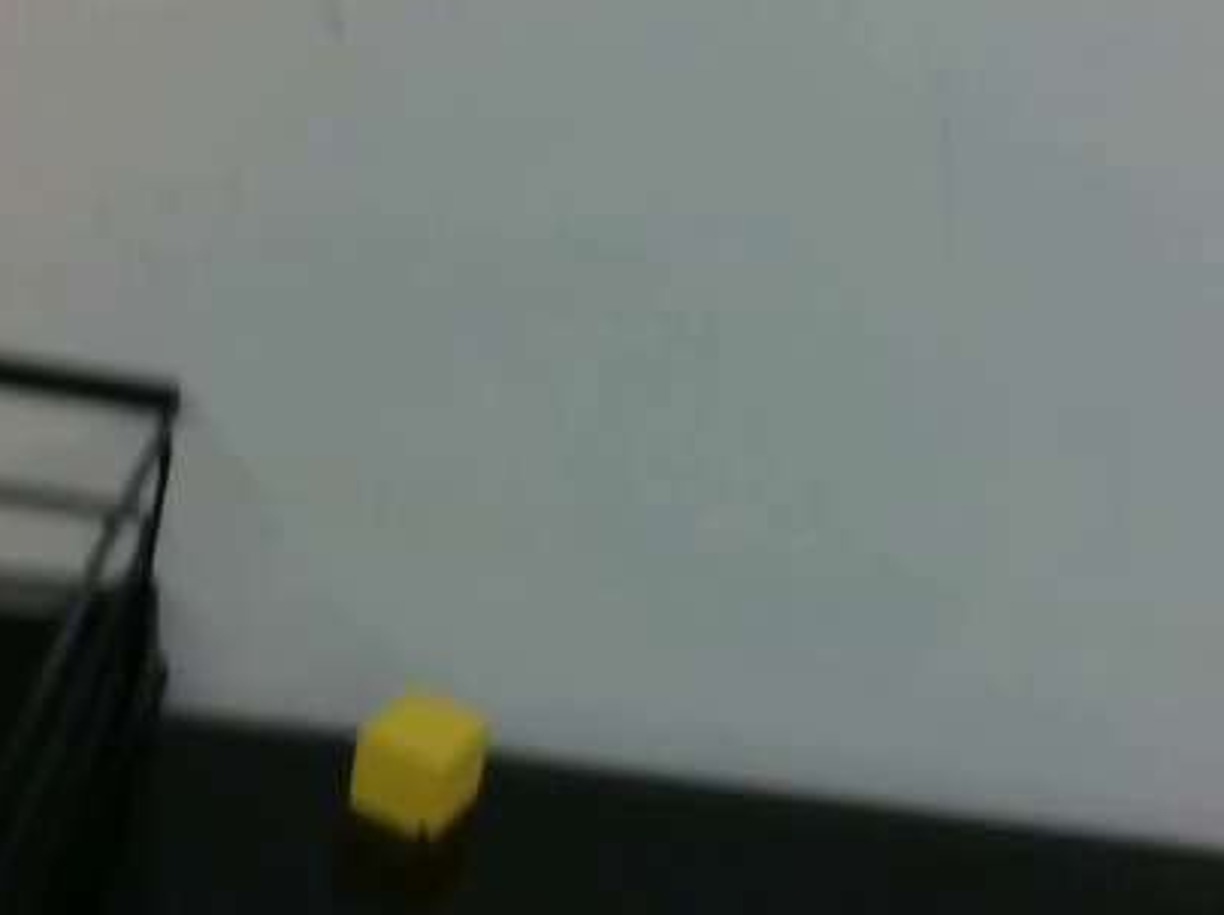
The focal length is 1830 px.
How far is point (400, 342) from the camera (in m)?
0.662
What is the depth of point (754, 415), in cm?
67.7
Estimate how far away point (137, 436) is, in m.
0.690
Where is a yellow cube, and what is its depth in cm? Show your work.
Location: (412, 765)
Edges: (403, 844), (433, 693)
Size in the image = √((433 - 403)² + (844 - 693)²) = 154 px
True size ≈ 5.7 cm
Distance = focal length · true size / size in the image = 1830 · 5.7 / 154 = 67.7 cm
